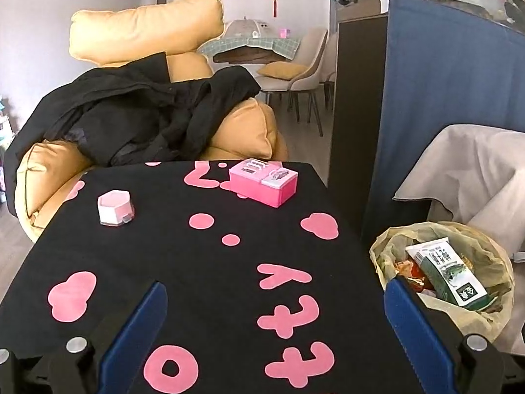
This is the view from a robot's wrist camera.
**Question:** distance from the small pink hexagonal case @ <116, 209> to the pink box @ <263, 181>?
A: 0.122 metres B: 0.028 metres C: 0.059 metres D: 0.254 metres
**Answer:** D

**Question:** For the black jacket @ <140, 117> and the table @ <199, 274>, which is farther from the camera?
A: the black jacket B: the table
**Answer:** A

**Question:** I'm curious how long the pink box @ <263, 181> is.
A: 0.127 metres B: 0.085 metres C: 0.057 metres D: 0.189 metres
**Answer:** A

